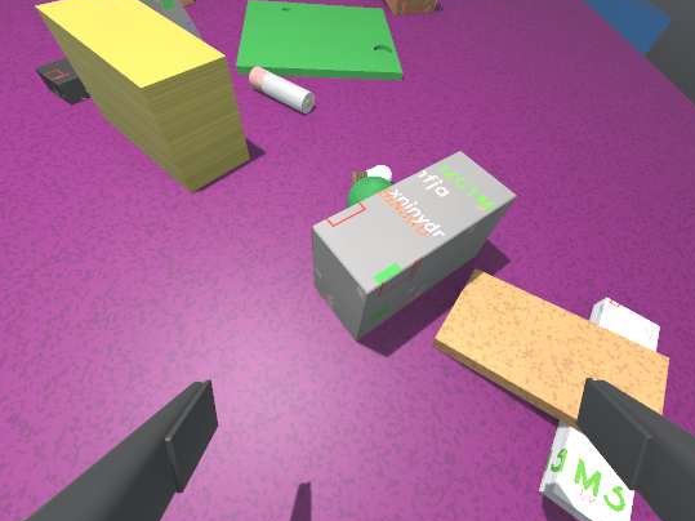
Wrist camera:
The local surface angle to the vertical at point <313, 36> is 90°.
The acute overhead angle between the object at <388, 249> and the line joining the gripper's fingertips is 37°.
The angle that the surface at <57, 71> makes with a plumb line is 90°.
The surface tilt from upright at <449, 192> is 90°.
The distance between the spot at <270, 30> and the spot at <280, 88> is 14 centimeters.
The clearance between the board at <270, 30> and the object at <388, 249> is 21 centimeters.
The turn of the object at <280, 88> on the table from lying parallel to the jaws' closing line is 34°.
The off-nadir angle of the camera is 33°.
